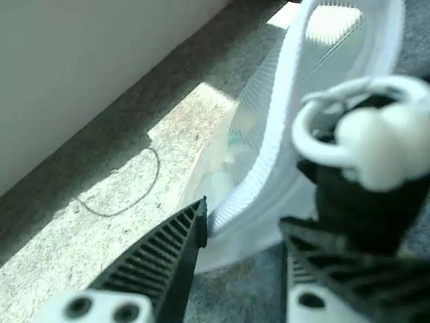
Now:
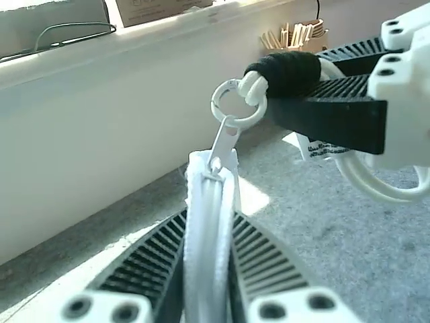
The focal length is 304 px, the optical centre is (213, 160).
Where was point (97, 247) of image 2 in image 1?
[45, 217]
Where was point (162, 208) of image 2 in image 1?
[119, 149]
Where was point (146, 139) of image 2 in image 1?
[77, 54]
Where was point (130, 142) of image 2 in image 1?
[54, 63]
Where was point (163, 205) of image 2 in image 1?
[121, 145]
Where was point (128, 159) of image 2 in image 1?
[59, 87]
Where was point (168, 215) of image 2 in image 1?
[129, 159]
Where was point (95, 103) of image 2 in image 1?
out of view
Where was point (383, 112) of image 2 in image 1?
moved
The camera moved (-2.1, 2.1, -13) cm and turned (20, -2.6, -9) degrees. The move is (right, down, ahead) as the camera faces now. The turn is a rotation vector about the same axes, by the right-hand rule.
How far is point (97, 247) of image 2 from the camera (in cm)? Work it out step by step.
In image 1: (45, 217)
Lens distortion: small
Corrected for the turn = (45, 217) rotated by (-20, 2.6, 9) degrees = (28, 305)
Parallax in x = 28 − 97 = -69 px
Pixels from centre = 28 − 213 = -185 px
Depth = (focal length × move right − pixels from centre × move ahead) ÷ parallax = (304 × (-2.1) − (-185) × (-13)) ÷ (-69) = (-638.4 − 2405) ÷ (-69) = -3043.4 ÷ (-69) = 44.1 cm
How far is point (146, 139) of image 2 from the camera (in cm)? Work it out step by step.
In image 1: (77, 54)
Lens distortion: small
Corrected for the turn = (77, 54) rotated by (-20, 2.6, 9) degrees = (110, 148)
Parallax in x = 110 − 146 = -36 px
Pixels from centre = 110 − 213 = -103 px
Depth = (focal length × move right − pixels from centre × move ahead) ÷ parallax = (304 × (-2.1) − (-103) × (-13)) ÷ (-36) = (-638.4 − 1339) ÷ (-36) = -1977.4 ÷ (-36) = 54.9 cm
